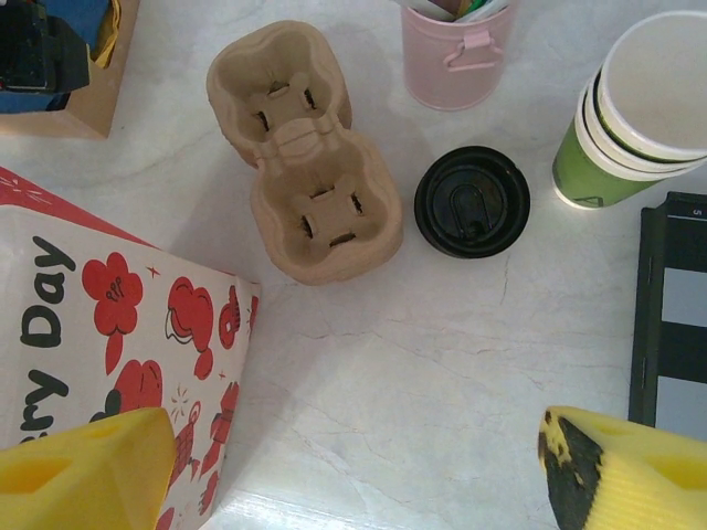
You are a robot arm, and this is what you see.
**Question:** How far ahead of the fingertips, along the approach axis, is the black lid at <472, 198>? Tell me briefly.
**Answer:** 28.5 cm from the fingertips.

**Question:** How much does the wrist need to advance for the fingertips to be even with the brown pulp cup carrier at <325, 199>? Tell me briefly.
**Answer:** Around 28.6 cm forward.

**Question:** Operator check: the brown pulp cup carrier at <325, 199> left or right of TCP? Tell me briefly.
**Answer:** Going by the photo, left.

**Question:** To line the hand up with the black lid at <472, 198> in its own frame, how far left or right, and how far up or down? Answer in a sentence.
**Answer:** Move 10.1 cm right and 3.7 cm down.

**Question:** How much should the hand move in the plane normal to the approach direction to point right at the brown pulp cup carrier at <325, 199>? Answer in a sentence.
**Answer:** It's 2.2 cm left and 3.9 cm down.

